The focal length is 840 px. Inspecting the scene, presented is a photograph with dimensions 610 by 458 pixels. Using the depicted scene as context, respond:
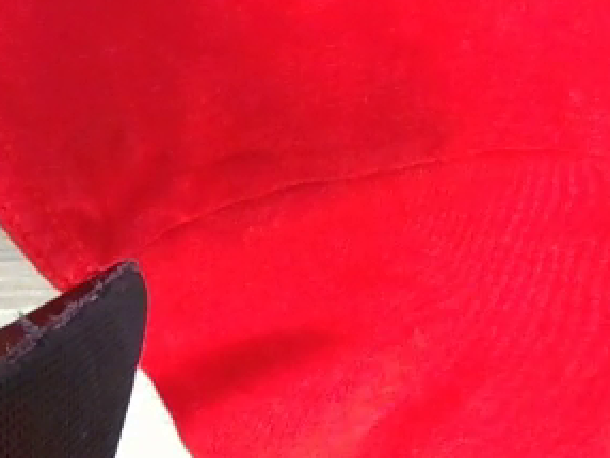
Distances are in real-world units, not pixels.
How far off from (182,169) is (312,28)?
0.038 meters

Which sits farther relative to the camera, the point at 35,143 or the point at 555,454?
the point at 555,454

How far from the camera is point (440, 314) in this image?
0.200 m

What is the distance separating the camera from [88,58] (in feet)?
0.510

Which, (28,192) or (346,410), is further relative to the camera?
(346,410)

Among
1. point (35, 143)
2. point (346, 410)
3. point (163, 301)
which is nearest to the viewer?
point (35, 143)

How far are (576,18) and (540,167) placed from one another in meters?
0.035

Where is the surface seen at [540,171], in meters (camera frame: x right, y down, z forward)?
(0.055, -0.013, 0.189)

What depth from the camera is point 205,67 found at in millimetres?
161

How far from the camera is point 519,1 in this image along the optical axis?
0.555 feet

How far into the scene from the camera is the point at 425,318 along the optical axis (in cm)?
19.9

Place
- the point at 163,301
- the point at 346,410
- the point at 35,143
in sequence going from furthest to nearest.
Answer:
1. the point at 346,410
2. the point at 163,301
3. the point at 35,143

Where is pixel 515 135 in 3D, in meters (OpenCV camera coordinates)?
(0.047, -0.021, 0.183)

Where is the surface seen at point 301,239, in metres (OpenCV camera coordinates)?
(0.000, 0.002, 0.182)

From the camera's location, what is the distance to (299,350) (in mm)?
194

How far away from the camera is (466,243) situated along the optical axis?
0.634 ft

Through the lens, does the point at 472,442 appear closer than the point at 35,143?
No

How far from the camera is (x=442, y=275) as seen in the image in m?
0.195

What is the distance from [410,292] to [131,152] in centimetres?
7.1

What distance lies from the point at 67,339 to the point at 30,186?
5.3 cm

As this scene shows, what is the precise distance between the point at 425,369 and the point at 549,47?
0.271 ft

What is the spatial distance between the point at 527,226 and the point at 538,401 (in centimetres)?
5.0

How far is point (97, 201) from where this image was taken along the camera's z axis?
168mm
